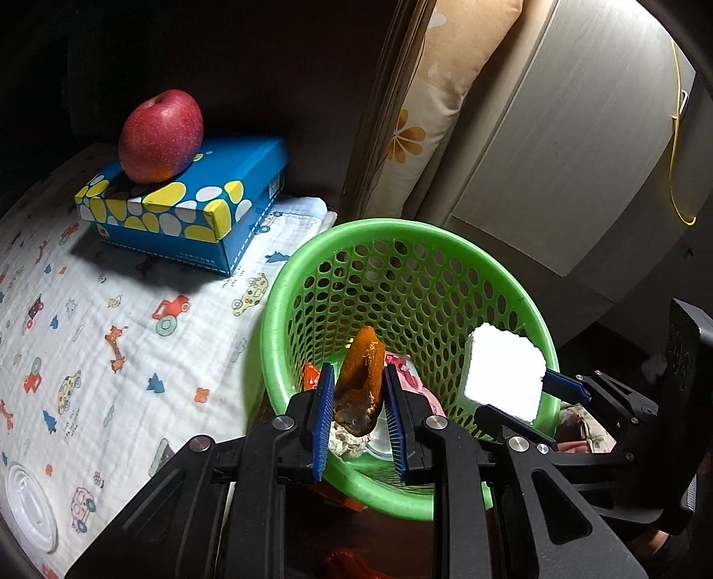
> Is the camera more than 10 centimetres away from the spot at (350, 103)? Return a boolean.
True
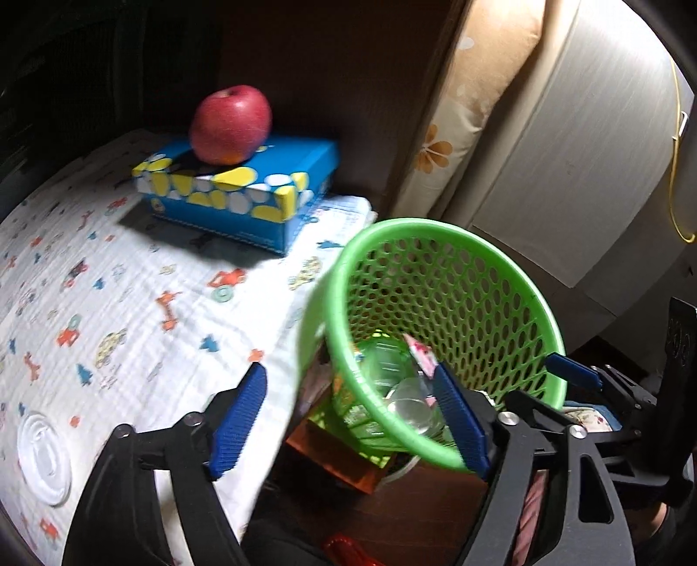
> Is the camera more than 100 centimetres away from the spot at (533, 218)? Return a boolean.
False
